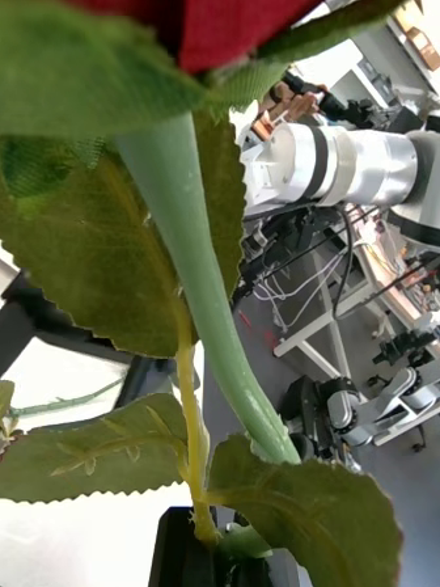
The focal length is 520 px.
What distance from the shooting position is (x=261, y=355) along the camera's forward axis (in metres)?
2.713

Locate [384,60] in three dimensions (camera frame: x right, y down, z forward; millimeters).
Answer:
(1537, -2179, 4654)

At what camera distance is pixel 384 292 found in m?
2.676

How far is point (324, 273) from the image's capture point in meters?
3.745

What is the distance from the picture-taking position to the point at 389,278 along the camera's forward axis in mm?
2892

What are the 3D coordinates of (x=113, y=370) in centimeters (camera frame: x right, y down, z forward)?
(-13.1, 9.4, 64.0)

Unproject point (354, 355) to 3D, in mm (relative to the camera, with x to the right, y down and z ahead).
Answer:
(869, 400, 3339)

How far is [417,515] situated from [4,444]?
10.410 ft

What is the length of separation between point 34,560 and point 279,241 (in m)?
0.658

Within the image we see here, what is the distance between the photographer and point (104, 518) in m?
0.505

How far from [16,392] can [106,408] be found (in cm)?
11.4

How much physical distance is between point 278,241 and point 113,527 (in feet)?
1.916

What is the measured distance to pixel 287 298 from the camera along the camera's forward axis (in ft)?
10.992

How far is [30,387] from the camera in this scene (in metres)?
0.527

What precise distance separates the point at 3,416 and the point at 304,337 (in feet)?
8.118

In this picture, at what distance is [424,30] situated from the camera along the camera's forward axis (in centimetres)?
454.1

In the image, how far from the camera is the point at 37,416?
1.685ft
